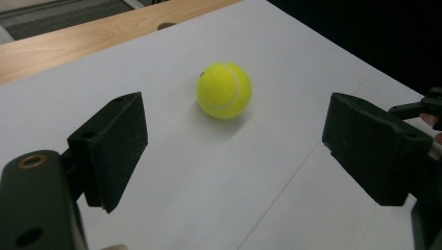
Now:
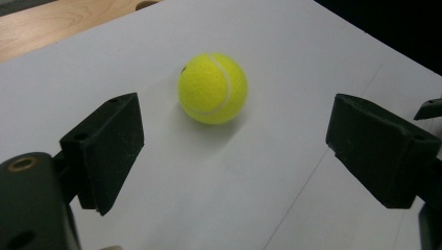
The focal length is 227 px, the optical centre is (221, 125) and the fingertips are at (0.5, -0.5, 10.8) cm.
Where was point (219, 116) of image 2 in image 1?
[230, 110]
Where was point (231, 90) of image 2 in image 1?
[240, 89]
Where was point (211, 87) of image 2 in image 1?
[225, 86]
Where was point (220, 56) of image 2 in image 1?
[231, 64]
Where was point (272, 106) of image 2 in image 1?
[272, 108]
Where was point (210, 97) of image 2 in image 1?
[223, 94]
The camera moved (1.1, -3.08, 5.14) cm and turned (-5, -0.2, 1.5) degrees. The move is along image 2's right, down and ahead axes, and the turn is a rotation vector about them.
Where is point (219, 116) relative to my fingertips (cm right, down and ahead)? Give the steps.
In image 1: (230, 110)
Lens distortion: small
Corrected for the turn = (230, 110) rotated by (5, 0.2, -1.5) degrees = (230, 90)
Parallax in y = 90 − 116 = -26 px
Pixels from centre = 90 − 125 = -35 px
Depth = (focal length × move down − pixels from centre × move ahead) / parallax = (227 × (-3.08) − (-35) × 5.14) / (-26) = (-699.16 − (-179.9)) / (-26) = -519.26 / (-26) = 20.0 cm
Right of the camera = (x − centre x) × depth / focal length = (219 − 221) × 20.0 / 227 = -0.2 cm
Down from the camera = (y − centre y) × depth / focal length = (116 − 125) × 20.0 / 227 = -0.8 cm
Offset = (right, down, depth) − fingertips = (-0.2, -0.8, 20.0) − (0.5, -0.5, 10.8) = (-0.7, -0.3, 9.2) cm
Is that point where the fingertips would close? no
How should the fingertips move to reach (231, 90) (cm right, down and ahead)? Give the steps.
In image 1: (240, 89)
Lens distortion: small
Corrected for the turn = (240, 89) rotated by (5, 0.2, -1.5) degrees = (240, 68)
Parallax in y = 68 − 90 = -22 px
Pixels from centre = 68 − 125 = -57 px
Depth = (focal length × move down − pixels from centre × move ahead) / parallax = (227 × (-3.08) − (-57) × 5.14) / (-22) = (-699.16 − (-292.98)) / (-22) = -406.18 / (-22) = 18.5 cm
Right of the camera = (x − centre x) × depth / focal length = (231 − 221) × 18.5 / 227 = 0.8 cm
Down from the camera = (y − centre y) × depth / focal length = (90 − 125) × 18.5 / 227 = -2.9 cm
Offset = (right, down, depth) − fingertips = (0.8, -2.9, 18.5) − (0.5, -0.5, 10.8) = (0.3, -2.4, 7.7) cm
Is that point where the fingertips would close? no
